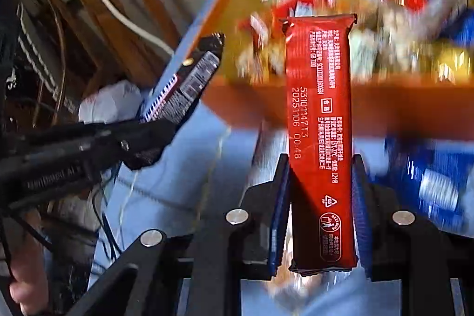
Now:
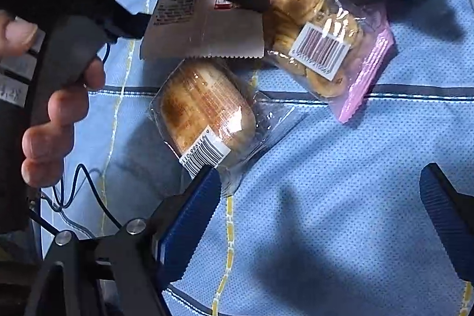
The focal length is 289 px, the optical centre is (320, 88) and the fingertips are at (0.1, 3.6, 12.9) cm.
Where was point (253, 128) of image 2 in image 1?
[319, 282]
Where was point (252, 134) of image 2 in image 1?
[320, 285]
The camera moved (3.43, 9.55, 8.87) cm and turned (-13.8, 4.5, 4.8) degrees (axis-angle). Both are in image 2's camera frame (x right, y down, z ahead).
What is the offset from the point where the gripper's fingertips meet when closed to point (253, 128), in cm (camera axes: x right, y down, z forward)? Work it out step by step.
Same point in image 1: (319, 282)
Lens distortion: too large to triangulate
Depth by eye ~ 16.2 cm
Right of the camera ~ -3.9 cm
Down from the camera ~ 2.3 cm
Offset = (right, down, depth) - fingertips = (-3.9, 2.3, 16.2) - (0.1, 3.6, 12.9) = (-4.0, -1.3, 3.3) cm
Would the fingertips close on that exact spot? no
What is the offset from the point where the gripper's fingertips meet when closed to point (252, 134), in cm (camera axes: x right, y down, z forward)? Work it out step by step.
Same point in image 1: (320, 285)
Lens distortion: too large to triangulate
Depth by eye ~ 16.3 cm
Right of the camera ~ -4.0 cm
Down from the camera ~ 2.7 cm
Offset = (right, down, depth) - fingertips = (-4.0, 2.7, 16.3) - (0.1, 3.6, 12.9) = (-4.1, -0.9, 3.4) cm
Would the fingertips close on that exact spot? no
